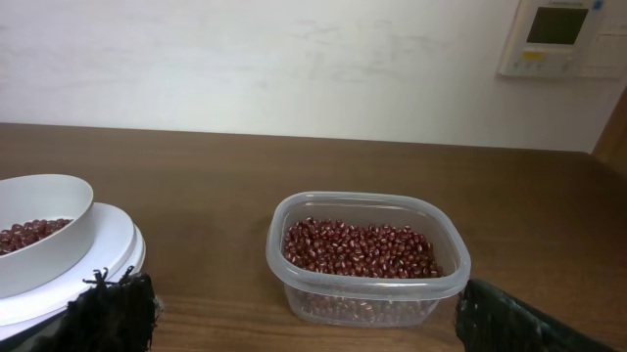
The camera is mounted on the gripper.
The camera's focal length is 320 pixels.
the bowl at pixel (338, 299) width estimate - 6.1 in
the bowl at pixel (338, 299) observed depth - 9.4 in
